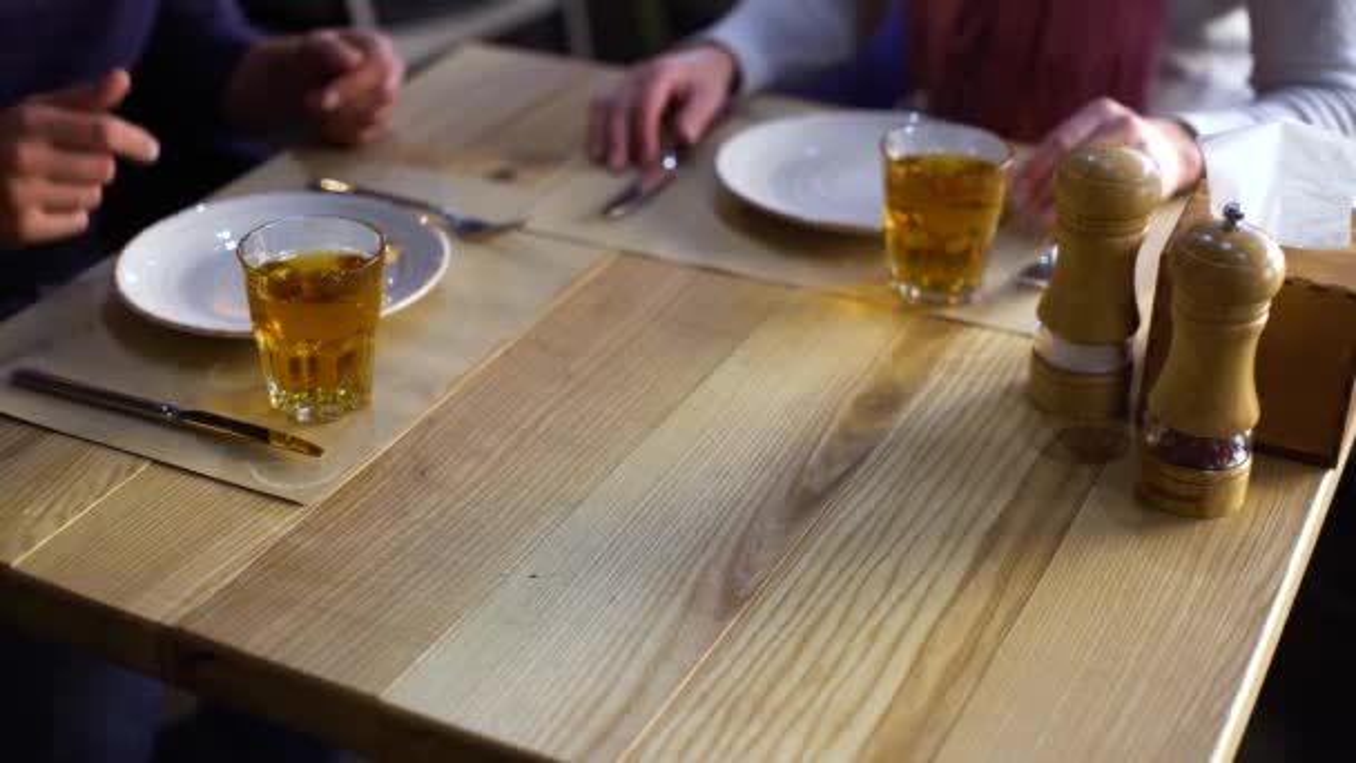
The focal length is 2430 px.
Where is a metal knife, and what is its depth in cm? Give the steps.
Position in the image: (159, 411)
Edge pixels: (10, 375), (324, 451)
Apparent size = √((324 - 10)² + (451 - 375)²) = 323 px
Actual size ≈ 18.1 cm
Depth = focal length × actual size / apparent size = 2430 × 18.1 / 323 = 136.2 cm
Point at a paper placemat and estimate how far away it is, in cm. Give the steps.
Position in the image: (770, 237)
Edge pixels: (547, 192), (1149, 286)
Apparent size = √((1149 - 547)² + (286 - 192)²) = 609 px
Actual size ≈ 38.7 cm
Depth = focal length × actual size / apparent size = 2430 × 38.7 / 609 = 154.4 cm
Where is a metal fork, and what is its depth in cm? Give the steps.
Position in the image: (424, 206)
Edge pixels: (311, 181), (520, 226)
Apparent size = √((520 - 311)² + (226 - 181)²) = 214 px
Actual size ≈ 13.7 cm
Depth = focal length × actual size / apparent size = 2430 × 13.7 / 214 = 155.6 cm
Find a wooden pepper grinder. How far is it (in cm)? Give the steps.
Position in the image: (1209, 369)
Edge pixels: (1185, 514), (1236, 204)
Apparent size = √((1236 - 1185)² + (514 - 204)²) = 314 px
Actual size ≈ 16.0 cm
Depth = focal length × actual size / apparent size = 2430 × 16.0 / 314 = 123.8 cm
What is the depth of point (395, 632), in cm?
118.9
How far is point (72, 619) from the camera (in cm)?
122.5
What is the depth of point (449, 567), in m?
1.231
